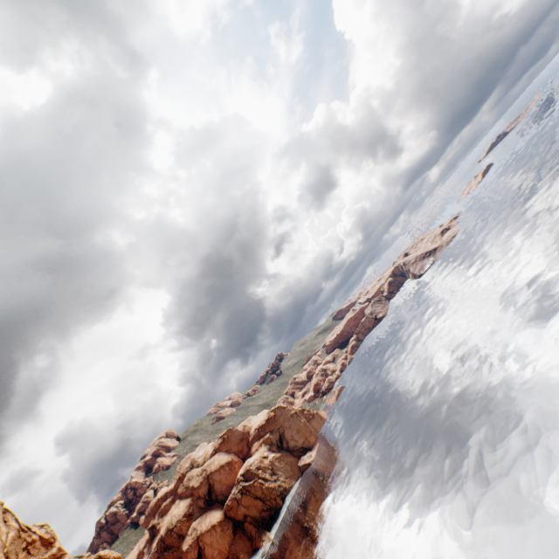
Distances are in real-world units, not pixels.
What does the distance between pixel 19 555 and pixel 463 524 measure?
50701 millimetres

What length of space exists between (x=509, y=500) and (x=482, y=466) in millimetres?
5916

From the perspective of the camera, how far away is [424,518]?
38625 mm

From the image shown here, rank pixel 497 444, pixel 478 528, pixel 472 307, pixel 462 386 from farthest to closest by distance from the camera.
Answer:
pixel 472 307
pixel 462 386
pixel 497 444
pixel 478 528

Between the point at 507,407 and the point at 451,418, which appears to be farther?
the point at 451,418

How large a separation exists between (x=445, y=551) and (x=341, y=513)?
29709 millimetres

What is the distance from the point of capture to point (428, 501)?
39.9 meters

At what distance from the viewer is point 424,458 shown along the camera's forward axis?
153 feet

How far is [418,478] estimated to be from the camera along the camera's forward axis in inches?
1763

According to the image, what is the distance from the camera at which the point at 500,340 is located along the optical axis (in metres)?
51.1

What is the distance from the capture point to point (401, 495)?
4550 centimetres

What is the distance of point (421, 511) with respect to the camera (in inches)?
1567

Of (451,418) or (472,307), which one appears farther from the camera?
(472,307)

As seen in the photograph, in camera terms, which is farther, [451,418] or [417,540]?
[451,418]

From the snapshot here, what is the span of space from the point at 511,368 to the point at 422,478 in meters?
22.3

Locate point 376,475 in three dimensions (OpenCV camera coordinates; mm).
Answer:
(19251, 38761, 55250)

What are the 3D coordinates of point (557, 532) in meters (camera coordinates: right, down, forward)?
(25.02, 22.74, 25.14)

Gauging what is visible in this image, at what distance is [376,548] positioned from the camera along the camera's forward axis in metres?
42.3

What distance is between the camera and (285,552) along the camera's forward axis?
216 ft

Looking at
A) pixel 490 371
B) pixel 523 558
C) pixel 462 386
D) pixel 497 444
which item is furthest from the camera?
pixel 462 386

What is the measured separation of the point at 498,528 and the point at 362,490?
3167 cm

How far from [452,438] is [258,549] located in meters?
68.6

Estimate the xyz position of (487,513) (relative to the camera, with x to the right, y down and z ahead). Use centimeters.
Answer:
(2357, 2644, 3162)
